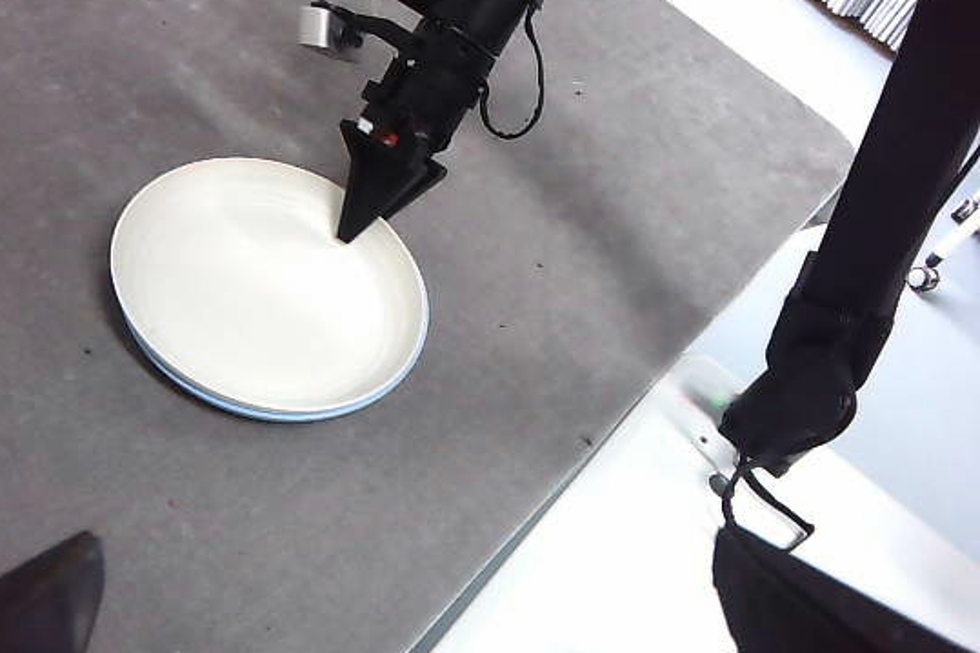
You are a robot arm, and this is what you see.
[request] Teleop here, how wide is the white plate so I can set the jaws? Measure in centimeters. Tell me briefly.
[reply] About 20.6 cm.
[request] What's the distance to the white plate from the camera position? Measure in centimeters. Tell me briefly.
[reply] The white plate sits about 54.1 cm away.
